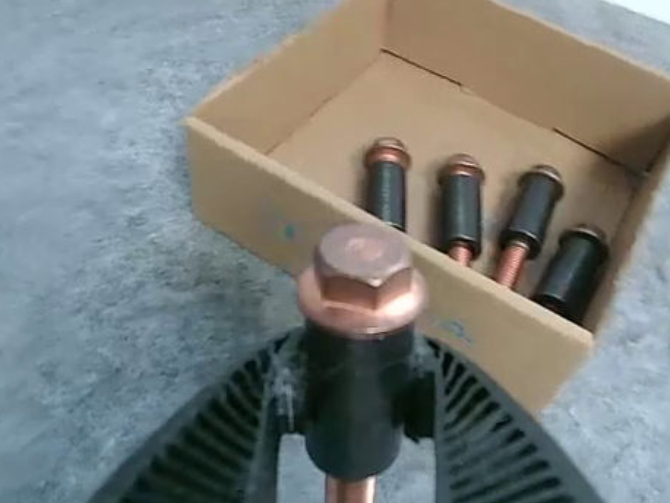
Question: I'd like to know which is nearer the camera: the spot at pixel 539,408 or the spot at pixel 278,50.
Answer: the spot at pixel 539,408

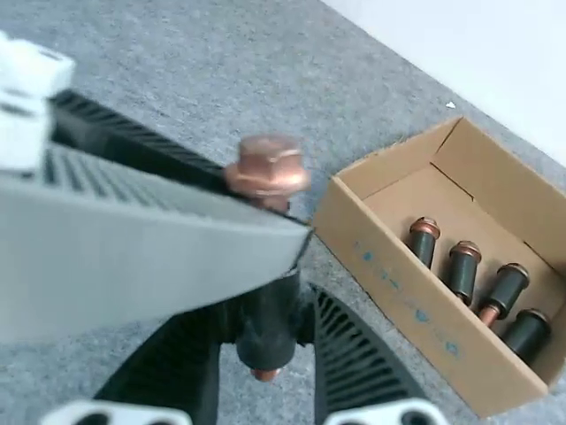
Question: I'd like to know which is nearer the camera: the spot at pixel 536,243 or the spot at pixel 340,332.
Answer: the spot at pixel 340,332

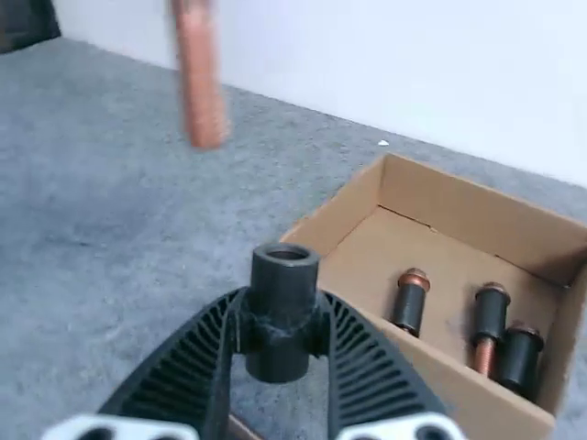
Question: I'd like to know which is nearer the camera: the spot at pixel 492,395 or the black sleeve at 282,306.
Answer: the black sleeve at 282,306

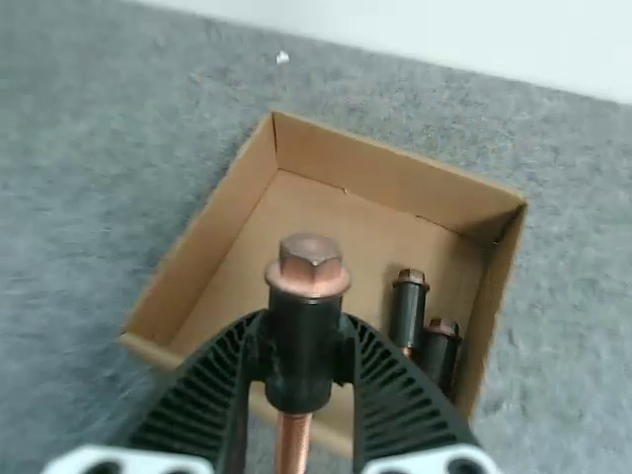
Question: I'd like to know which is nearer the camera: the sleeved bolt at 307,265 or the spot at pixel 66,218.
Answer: the sleeved bolt at 307,265

